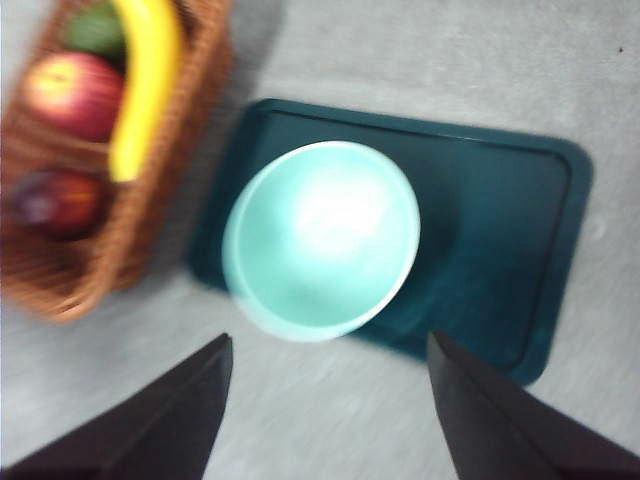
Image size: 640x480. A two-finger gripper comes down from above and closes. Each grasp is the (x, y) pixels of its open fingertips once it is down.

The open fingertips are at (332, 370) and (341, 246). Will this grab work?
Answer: Yes

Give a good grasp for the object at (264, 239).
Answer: [[263, 329], [326, 253]]

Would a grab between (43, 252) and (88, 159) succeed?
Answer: Yes

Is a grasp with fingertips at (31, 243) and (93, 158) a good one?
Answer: Yes

